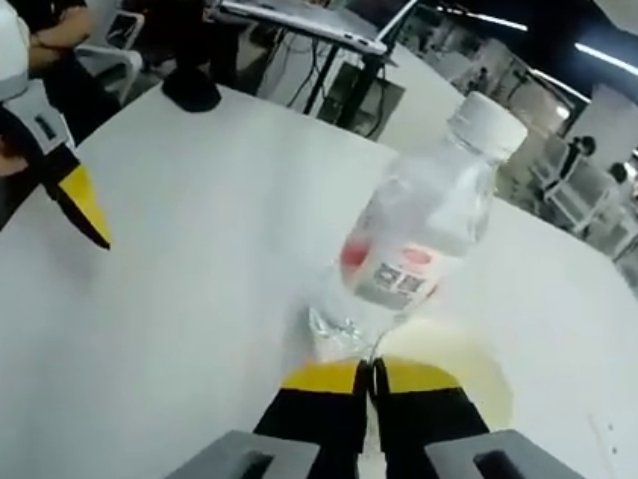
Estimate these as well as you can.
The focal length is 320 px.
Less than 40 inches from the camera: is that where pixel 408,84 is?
No
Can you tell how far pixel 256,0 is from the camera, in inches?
Estimated at 16.2 inches.
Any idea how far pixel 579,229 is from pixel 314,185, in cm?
approx 279.8 centimetres
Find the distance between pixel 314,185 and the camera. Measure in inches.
It's roughly 13.6 inches from the lens.
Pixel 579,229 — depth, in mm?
2081 millimetres.
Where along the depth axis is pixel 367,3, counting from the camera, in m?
That's 0.511 metres.
